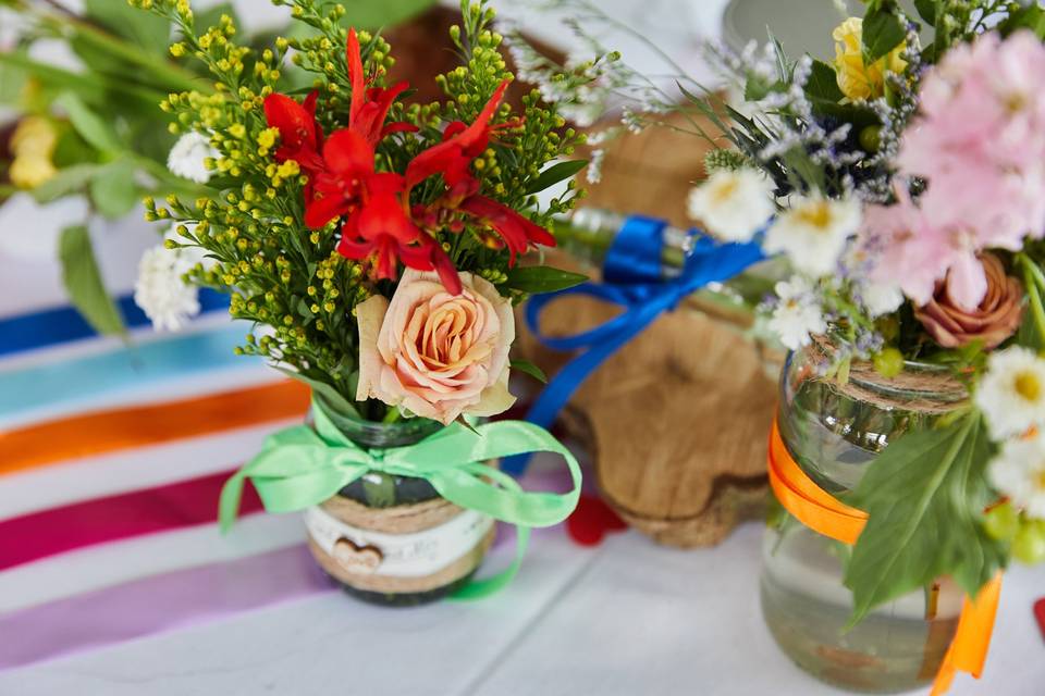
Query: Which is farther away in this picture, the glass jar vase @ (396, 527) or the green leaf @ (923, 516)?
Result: the glass jar vase
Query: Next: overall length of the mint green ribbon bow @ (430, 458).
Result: 0.123 m
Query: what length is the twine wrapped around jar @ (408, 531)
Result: 0.067 m
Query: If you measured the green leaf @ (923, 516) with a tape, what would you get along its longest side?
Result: 0.074 m
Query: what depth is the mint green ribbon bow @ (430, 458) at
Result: 0.518 m
